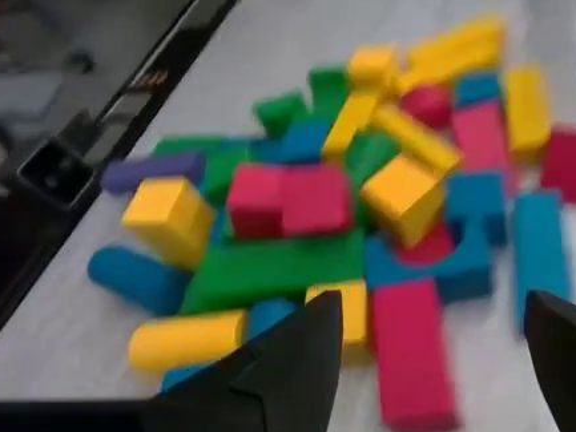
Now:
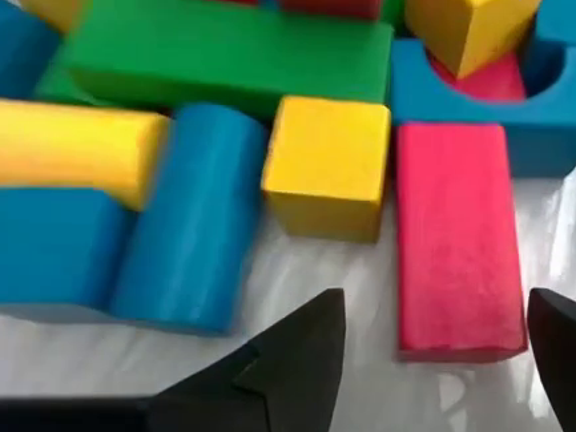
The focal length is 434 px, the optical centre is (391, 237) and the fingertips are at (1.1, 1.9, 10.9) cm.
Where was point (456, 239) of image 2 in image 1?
[411, 350]
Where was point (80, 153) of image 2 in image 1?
[206, 340]
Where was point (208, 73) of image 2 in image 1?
[267, 283]
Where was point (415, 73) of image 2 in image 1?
[377, 257]
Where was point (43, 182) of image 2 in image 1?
[188, 360]
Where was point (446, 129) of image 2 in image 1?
[398, 286]
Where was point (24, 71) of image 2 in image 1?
[174, 298]
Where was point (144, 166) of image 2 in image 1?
[239, 341]
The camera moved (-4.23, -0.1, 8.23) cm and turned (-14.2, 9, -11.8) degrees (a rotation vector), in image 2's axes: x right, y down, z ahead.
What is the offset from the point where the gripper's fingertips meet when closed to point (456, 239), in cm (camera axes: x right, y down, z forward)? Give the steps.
Match in image 1: (411, 350)
Lens distortion: small
Without the rotation = (411, 350) rotated by (14.2, -9, 11.8) degrees = (331, 236)
Parallax in x = 331 - 456 = -125 px
Pixels from centre = 331 - 391 = -60 px
Depth = (focal length * move right - pixels from centre * move ahead) / parallax = (434 * (-4.23) - (-60) * 8.23) / (-125) = (-1835.82 - (-493.8)) / (-125) = -1342.02 / (-125) = 10.7 cm
Right of the camera = (x - centre x) * depth / focal length = (456 - 391) * 10.7 / 434 = 1.6 cm
Down from the camera = (y - centre y) * depth / focal length = (239 - 237) * 10.7 / 434 = 0.0 cm
From the fingertips = (right, down, depth) - fingertips = (1.6, 0.0, 10.7) - (1.1, 1.9, 10.9) = (0.5, -1.9, -0.2) cm
Between the fingers? maybe
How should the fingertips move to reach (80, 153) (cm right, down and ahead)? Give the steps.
Match in image 1: (206, 340)
Lens distortion: small
Without the rotation = (206, 340) rotated by (14.2, -9, 11.8) degrees = (116, 185)
Parallax in x = 116 - 80 = 36 px
Pixels from centre = 116 - 391 = -275 px
Depth = (focal length * move right - pixels from centre * move ahead) / parallax = (434 * (-4.23) - (-275) * 8.23) / 36 = (-1835.82 - (-2263.25)) / 36 = 427.43 / 36 = 11.9 cm
Right of the camera = (x - centre x) * depth / focal length = (80 - 391) * 11.9 / 434 = -8.5 cm
Down from the camera = (y - centre y) * depth / focal length = (153 - 237) * 11.9 / 434 = -2.3 cm
From the fingertips = (right, down, depth) - fingertips = (-8.5, -2.3, 11.9) - (1.1, 1.9, 10.9) = (-9.6, -4.2, 1.0) cm
Between the fingers? no
